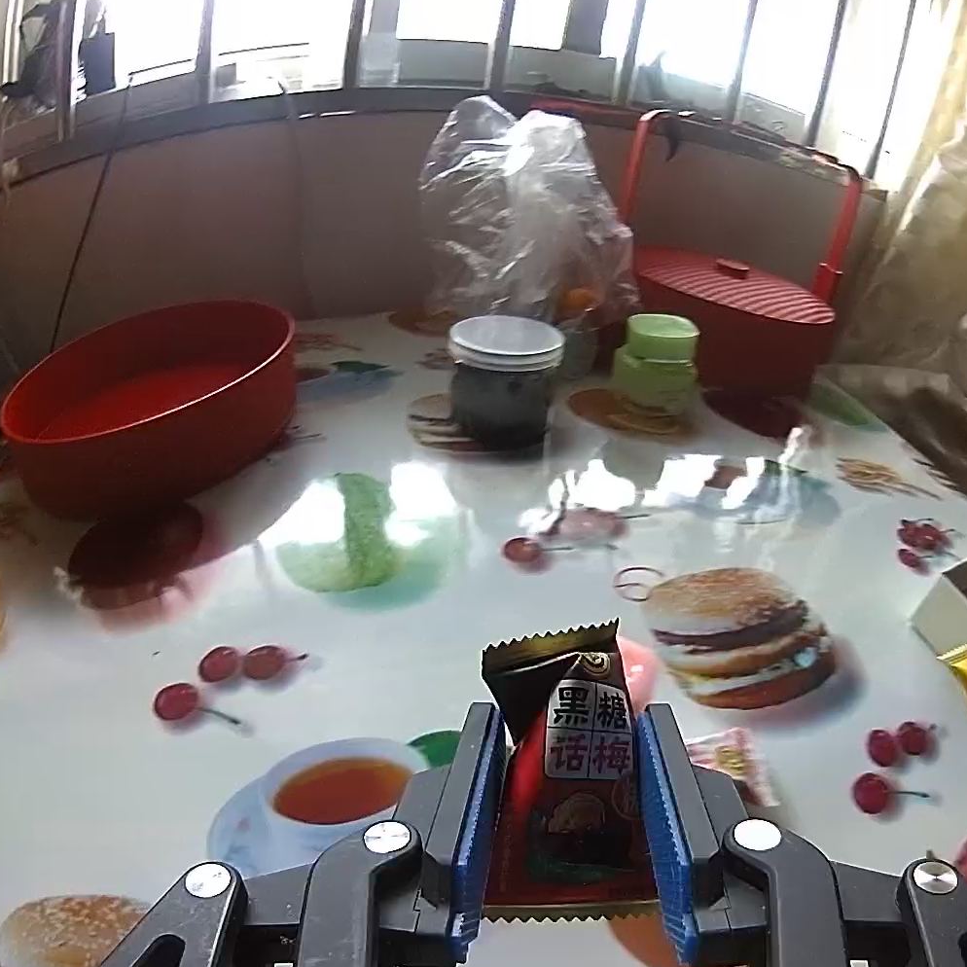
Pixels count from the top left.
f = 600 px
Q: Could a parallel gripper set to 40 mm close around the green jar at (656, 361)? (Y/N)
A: N
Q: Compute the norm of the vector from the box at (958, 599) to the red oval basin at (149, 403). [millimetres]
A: 536 mm
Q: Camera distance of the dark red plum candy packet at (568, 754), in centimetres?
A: 11 cm
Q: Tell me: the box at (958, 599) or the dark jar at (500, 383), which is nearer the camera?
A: the box
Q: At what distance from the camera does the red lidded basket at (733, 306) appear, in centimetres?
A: 43 cm
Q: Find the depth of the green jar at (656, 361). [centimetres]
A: 39 cm
